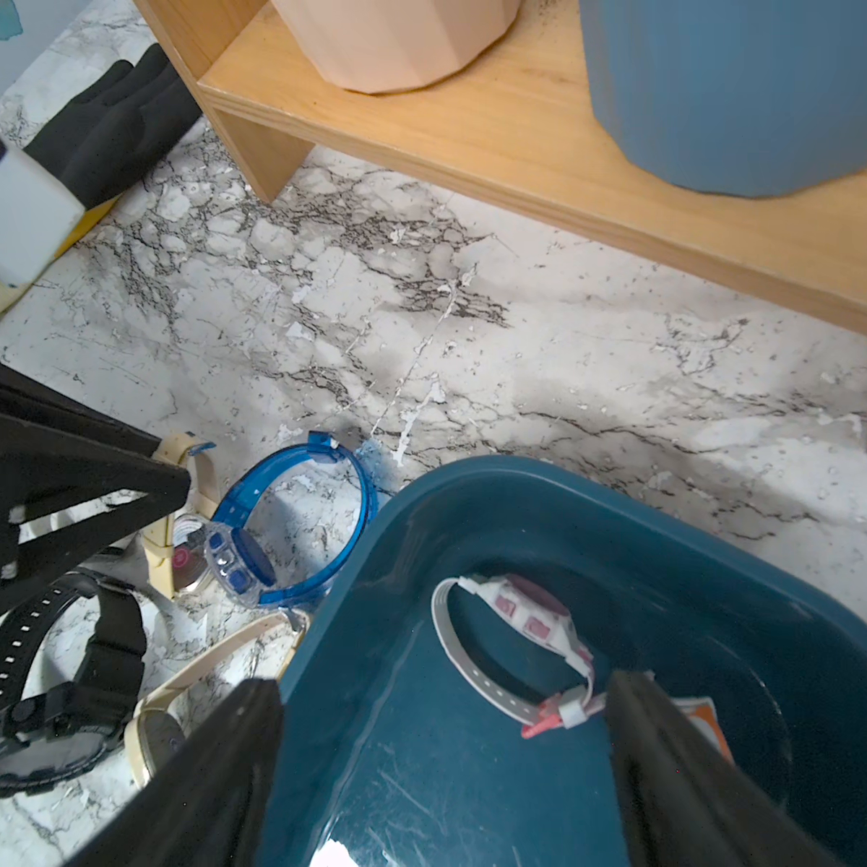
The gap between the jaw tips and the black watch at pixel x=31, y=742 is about 0.182m.
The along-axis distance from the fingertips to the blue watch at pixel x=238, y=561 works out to 0.097m.
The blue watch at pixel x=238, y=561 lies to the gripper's left.
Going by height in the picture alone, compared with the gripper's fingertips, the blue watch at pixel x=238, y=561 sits higher.
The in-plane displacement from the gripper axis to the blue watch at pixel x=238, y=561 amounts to 0.081m left and 0.050m down.
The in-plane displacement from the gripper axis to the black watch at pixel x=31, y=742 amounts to 0.150m left and 0.091m down.
